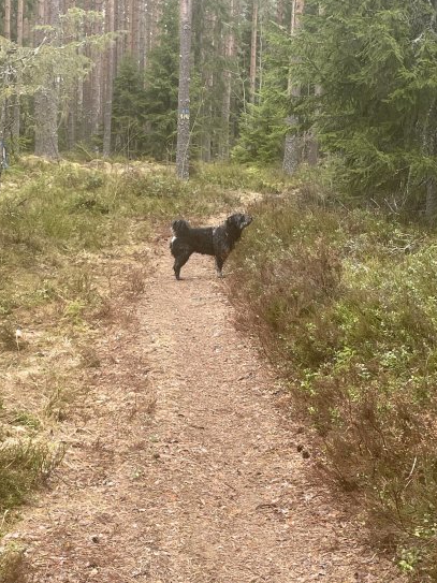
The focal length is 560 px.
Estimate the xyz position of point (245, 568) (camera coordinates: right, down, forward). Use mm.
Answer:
(182, 1878, 3753)

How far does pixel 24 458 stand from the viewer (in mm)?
4541

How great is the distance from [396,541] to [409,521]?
0.18 metres

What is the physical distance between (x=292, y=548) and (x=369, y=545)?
21.5 inches

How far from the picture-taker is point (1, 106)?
10771 mm

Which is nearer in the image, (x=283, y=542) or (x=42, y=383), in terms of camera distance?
(x=283, y=542)

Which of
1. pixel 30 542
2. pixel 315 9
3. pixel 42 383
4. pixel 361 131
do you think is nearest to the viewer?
pixel 30 542

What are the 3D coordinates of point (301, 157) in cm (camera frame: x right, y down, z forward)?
(364, -590, 2471)

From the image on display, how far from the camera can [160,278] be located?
1078 cm

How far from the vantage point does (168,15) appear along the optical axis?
2643 cm

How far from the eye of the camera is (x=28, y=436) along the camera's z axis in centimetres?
508

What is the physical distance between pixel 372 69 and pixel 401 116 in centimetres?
113

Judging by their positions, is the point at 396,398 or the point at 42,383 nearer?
the point at 396,398

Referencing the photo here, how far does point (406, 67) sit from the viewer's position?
33.0 feet

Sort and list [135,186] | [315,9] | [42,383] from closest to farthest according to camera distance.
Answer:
1. [42,383]
2. [135,186]
3. [315,9]

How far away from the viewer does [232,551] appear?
393 cm

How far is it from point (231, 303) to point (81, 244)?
4099 millimetres

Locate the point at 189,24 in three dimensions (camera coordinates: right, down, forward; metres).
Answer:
(-1.00, -9.29, 19.71)

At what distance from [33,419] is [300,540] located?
9.07ft

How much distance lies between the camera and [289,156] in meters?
20.8

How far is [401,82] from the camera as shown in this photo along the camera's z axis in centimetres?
1003

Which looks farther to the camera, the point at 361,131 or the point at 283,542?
the point at 361,131

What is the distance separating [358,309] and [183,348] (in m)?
2.47
